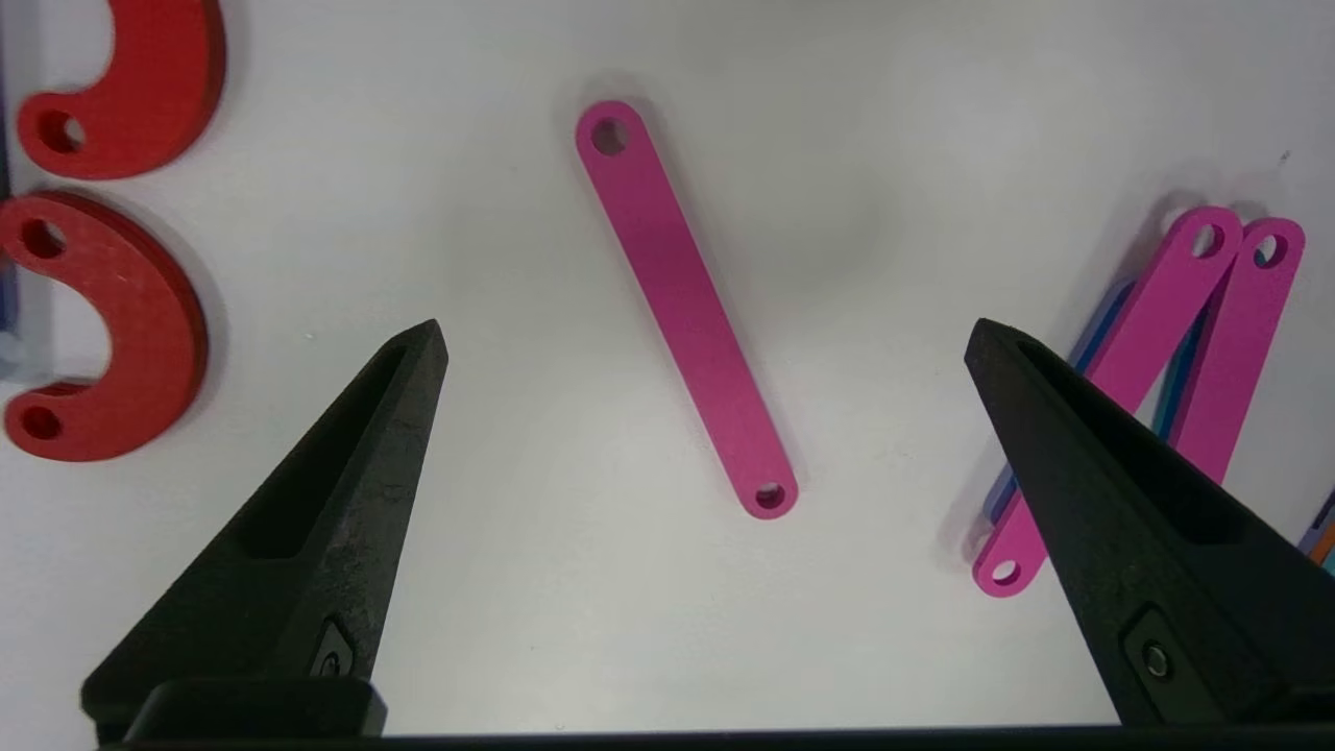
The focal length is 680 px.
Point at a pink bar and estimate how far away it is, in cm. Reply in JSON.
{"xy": [619, 154], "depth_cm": 17.1}
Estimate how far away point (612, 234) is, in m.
0.182
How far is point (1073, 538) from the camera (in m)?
0.092
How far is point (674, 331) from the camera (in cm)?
18.7
